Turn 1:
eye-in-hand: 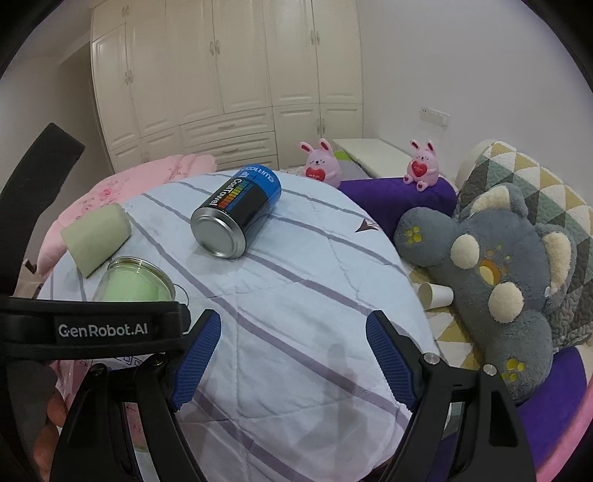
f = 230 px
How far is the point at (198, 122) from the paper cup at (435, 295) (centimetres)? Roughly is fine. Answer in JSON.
{"value_cm": 198}
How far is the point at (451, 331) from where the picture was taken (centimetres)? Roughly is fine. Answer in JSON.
{"value_cm": 46}
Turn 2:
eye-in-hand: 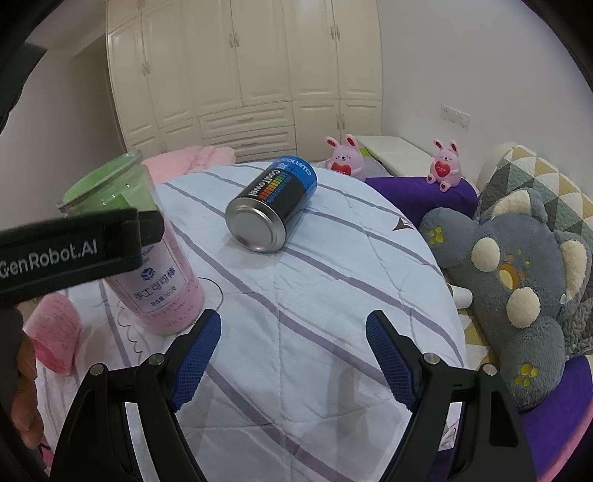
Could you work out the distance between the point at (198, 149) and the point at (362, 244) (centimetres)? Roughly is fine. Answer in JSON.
{"value_cm": 147}
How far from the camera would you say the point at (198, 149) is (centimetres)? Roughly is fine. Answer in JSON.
{"value_cm": 132}
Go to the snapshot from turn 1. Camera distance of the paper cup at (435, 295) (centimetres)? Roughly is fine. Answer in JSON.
{"value_cm": 48}
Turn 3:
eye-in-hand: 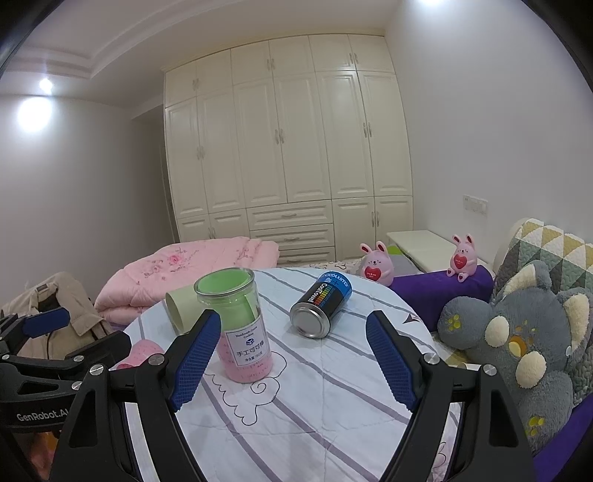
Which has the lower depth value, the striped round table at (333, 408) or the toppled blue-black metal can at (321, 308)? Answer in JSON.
{"value": "striped round table"}
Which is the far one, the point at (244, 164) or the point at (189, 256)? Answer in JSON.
{"value": "point at (244, 164)"}
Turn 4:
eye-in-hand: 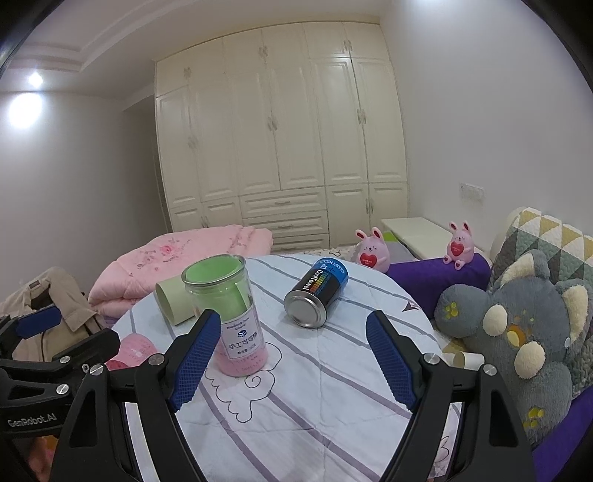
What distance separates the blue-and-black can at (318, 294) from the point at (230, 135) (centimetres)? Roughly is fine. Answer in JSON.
{"value_cm": 201}
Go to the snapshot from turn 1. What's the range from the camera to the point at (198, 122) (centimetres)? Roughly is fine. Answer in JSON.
{"value_cm": 156}
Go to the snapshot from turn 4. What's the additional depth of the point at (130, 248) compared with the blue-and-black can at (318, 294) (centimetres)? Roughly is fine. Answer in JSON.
{"value_cm": 223}
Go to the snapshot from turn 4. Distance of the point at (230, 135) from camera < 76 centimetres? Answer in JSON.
{"value": false}
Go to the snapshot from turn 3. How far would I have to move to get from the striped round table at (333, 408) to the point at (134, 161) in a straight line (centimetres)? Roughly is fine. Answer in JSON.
{"value_cm": 361}
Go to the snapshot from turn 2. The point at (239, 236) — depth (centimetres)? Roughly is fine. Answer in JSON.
{"value_cm": 22}
